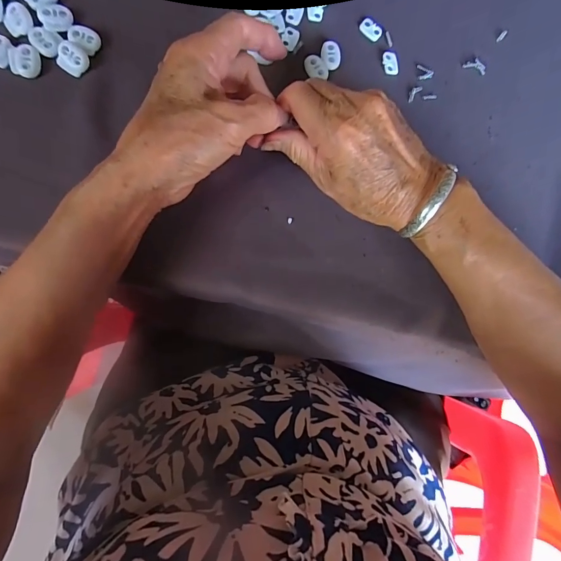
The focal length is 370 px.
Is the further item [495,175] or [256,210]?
[495,175]

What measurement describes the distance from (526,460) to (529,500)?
3.1 cm

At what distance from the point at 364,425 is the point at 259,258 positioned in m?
0.152

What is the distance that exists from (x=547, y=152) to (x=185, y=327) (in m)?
0.357

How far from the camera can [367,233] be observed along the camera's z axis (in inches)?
11.60

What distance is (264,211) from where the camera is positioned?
0.924ft

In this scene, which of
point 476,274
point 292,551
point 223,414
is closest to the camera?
point 292,551

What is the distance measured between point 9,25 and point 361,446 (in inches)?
15.40

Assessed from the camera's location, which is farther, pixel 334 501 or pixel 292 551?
pixel 334 501

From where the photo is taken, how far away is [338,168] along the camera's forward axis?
23.8 cm

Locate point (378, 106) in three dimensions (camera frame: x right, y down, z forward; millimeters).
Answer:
(59, -104, 222)

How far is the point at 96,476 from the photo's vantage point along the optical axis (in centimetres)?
28.1

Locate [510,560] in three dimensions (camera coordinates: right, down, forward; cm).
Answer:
(19.2, 23.3, 30.9)

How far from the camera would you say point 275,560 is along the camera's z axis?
16.9 centimetres

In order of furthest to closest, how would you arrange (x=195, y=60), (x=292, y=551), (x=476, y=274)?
(x=476, y=274)
(x=195, y=60)
(x=292, y=551)

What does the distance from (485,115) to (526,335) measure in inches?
7.75

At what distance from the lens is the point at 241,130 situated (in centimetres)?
21.7

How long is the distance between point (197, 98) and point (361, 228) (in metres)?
0.154

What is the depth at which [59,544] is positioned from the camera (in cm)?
26.8

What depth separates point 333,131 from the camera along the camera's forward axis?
0.223 meters

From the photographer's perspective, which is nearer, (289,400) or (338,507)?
(338,507)

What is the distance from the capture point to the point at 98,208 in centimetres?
19.9

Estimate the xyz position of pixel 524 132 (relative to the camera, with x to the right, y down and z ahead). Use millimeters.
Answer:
(212, -128, 324)
